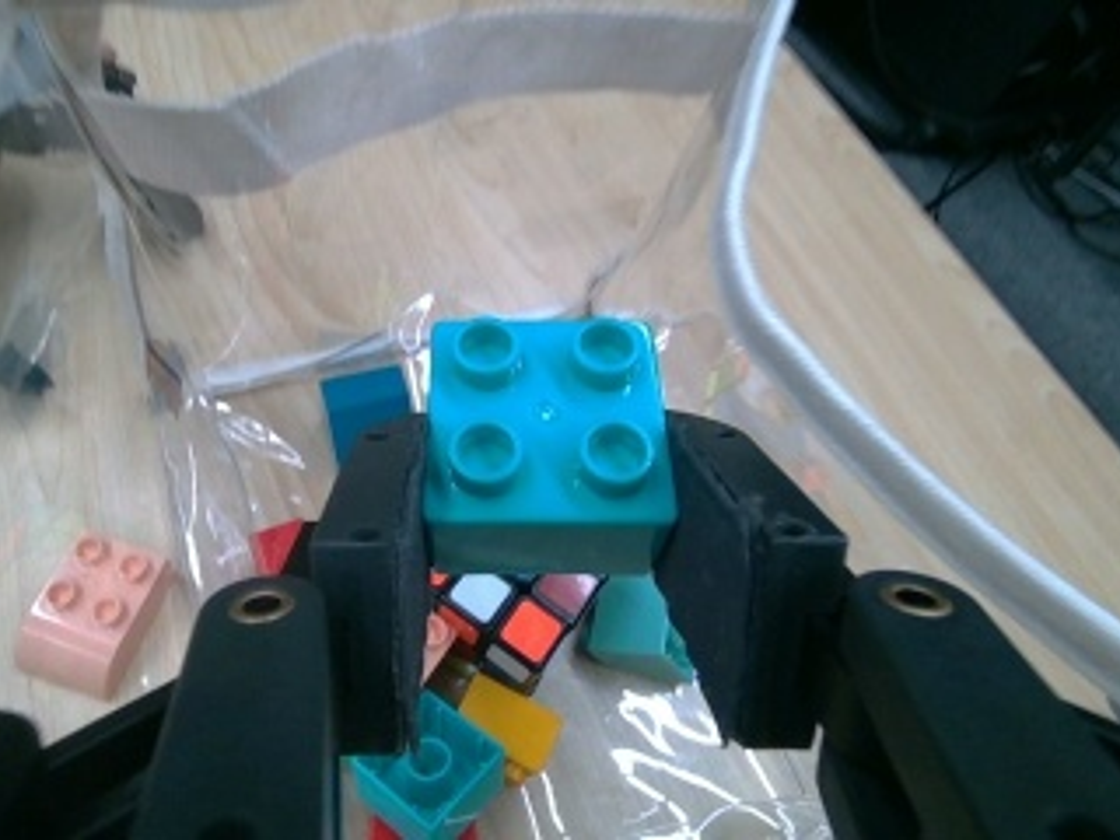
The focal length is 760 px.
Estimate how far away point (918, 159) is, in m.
1.498
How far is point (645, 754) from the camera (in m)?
0.272
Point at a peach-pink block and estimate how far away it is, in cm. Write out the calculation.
Pixel: (89, 621)
Edges: (44, 589), (141, 638)
Apparent span = sqrt((141 - 44)^2 + (638 - 589)^2) = 109 px
Actual span: about 3.4 cm
Depth = focal length * actual span / apparent span = 760 * 3.4 / 109 = 23.7 cm
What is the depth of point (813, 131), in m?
0.459
